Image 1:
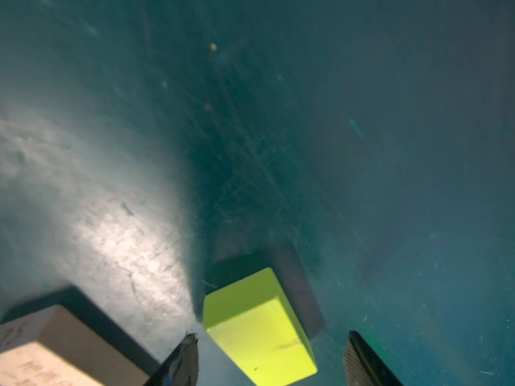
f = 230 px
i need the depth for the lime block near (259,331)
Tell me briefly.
Approximately 8.2 centimeters.
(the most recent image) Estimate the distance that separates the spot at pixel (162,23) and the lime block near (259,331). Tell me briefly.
About 9.1 centimeters apart.
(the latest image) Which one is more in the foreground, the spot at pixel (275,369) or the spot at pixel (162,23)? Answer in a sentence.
The spot at pixel (162,23) sits closer.
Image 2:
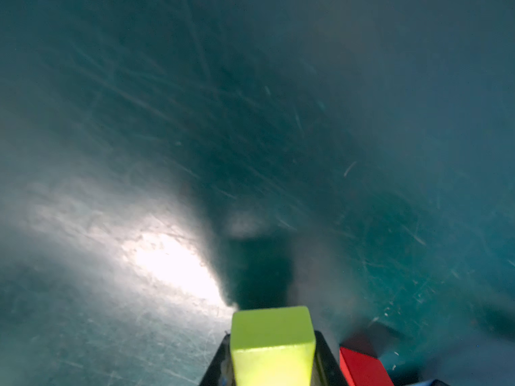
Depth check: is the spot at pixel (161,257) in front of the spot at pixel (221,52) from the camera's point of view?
No
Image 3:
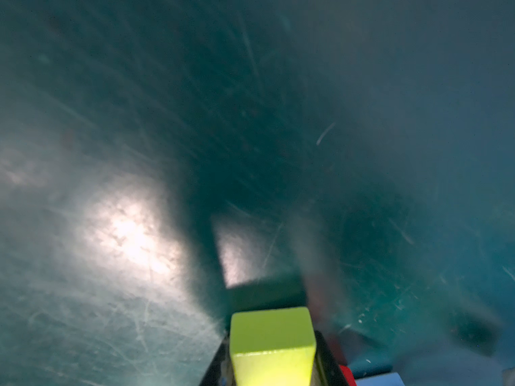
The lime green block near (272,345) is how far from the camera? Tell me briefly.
Around 7.7 centimeters.
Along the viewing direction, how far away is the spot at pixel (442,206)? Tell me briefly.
Looks like 7.5 centimeters.
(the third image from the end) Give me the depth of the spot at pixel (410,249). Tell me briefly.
About 9.8 centimeters.
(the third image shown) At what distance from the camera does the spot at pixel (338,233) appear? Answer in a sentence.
I'd estimate 7.5 centimeters.
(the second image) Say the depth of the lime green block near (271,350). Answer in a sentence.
That's 7.5 centimeters.
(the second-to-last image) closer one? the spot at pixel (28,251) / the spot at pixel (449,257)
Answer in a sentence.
The spot at pixel (28,251) is nearer.
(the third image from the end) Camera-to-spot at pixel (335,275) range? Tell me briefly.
Looks like 9.9 centimeters.
